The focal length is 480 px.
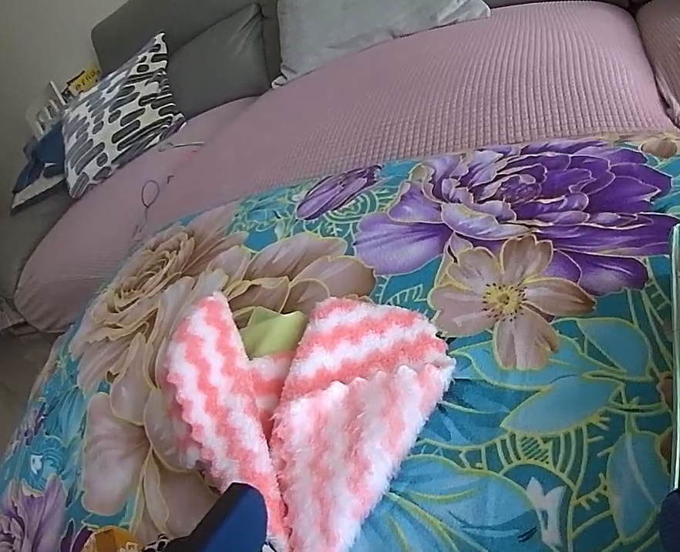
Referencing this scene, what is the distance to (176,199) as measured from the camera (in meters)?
0.67

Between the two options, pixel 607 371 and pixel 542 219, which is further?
pixel 542 219

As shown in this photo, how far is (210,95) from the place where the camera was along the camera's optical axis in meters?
1.15

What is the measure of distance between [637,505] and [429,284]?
16.2 cm

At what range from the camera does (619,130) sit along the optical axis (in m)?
0.33

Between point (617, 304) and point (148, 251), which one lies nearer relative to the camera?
point (617, 304)

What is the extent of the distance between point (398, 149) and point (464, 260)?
0.620 ft

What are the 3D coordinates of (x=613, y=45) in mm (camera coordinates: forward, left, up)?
(449, -298, 290)

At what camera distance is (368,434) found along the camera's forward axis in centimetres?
18.6

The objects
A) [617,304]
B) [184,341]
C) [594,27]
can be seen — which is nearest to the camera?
[617,304]

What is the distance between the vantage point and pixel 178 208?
0.63 m

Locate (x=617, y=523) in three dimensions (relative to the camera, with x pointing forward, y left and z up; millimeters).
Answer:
(126, -93, -85)

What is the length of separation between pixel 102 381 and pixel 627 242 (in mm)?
395

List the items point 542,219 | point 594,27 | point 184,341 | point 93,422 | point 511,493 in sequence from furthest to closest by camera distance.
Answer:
point 594,27 → point 93,422 → point 542,219 → point 184,341 → point 511,493

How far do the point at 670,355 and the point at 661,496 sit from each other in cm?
6.3

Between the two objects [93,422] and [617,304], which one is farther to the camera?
[93,422]

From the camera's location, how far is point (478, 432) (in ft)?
0.60

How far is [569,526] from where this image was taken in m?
0.14

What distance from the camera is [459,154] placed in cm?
35.7

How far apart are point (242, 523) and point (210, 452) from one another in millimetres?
113

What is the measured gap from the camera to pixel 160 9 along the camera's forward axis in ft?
3.91

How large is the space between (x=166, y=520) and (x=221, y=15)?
122.6 cm

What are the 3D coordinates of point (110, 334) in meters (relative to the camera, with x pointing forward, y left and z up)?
(0.419, 0.225, -0.046)
